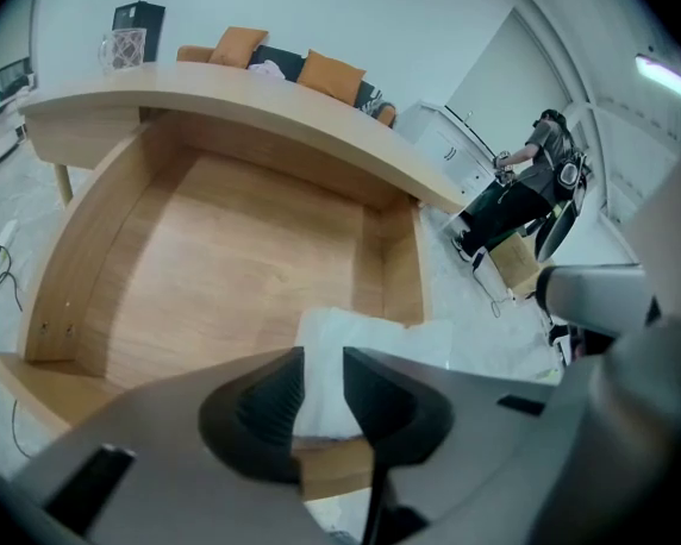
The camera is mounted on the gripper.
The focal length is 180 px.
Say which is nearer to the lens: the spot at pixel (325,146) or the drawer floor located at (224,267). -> spot at pixel (325,146)
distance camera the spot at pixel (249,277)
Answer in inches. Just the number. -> 6.5
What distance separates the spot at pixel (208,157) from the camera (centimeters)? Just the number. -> 17.8
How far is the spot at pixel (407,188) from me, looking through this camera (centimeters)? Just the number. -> 16.4
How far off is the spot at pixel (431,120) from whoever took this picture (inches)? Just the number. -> 42.8
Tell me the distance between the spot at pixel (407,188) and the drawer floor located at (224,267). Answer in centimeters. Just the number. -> 19.8
